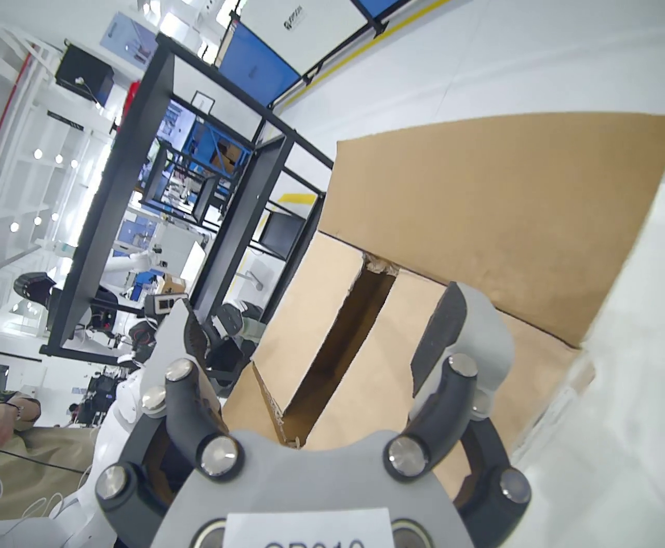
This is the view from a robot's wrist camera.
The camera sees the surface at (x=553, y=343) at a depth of 0.131 m.
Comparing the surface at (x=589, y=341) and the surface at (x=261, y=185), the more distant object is the surface at (x=261, y=185).
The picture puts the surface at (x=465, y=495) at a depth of 0.067 m.
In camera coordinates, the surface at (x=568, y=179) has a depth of 0.129 m.
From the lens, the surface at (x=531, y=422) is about 0.132 m away.
